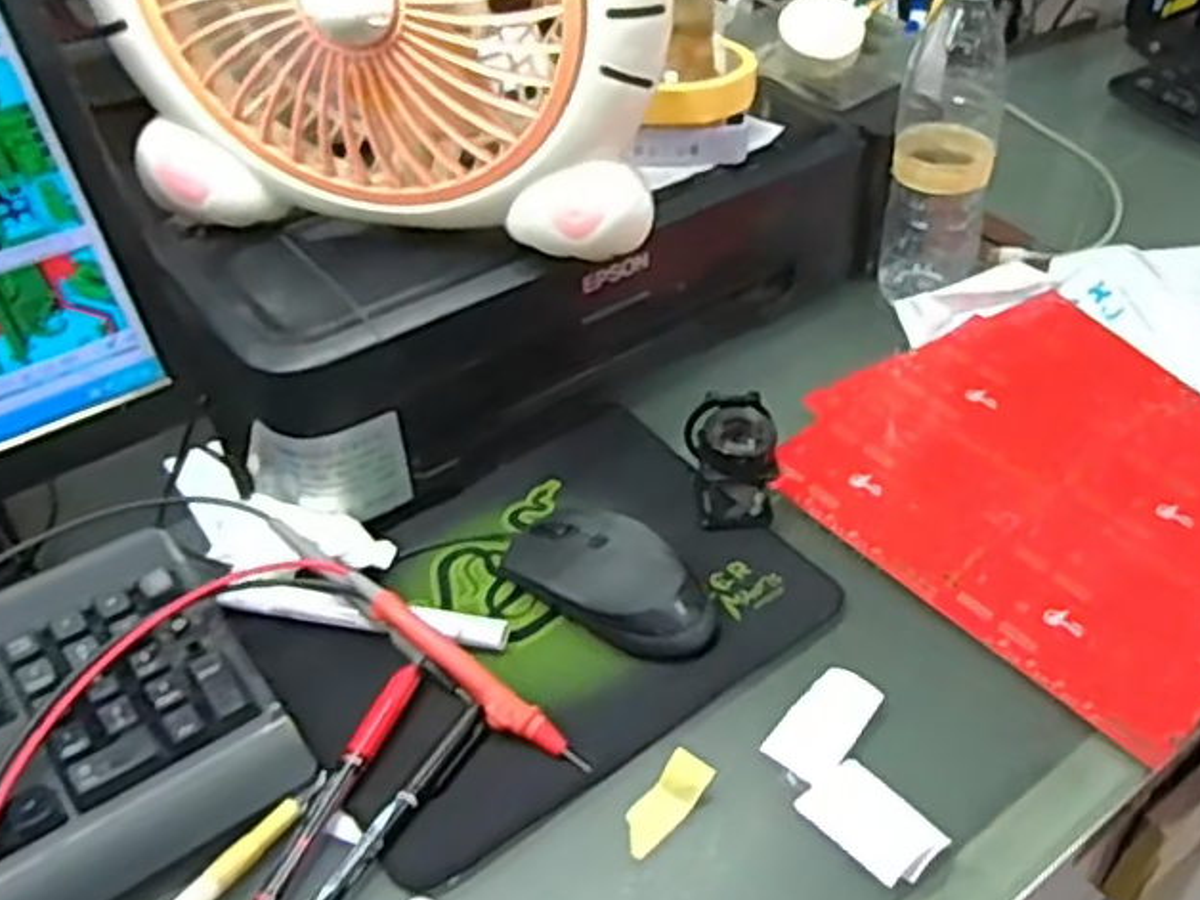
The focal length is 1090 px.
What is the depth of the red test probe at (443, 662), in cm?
49.9
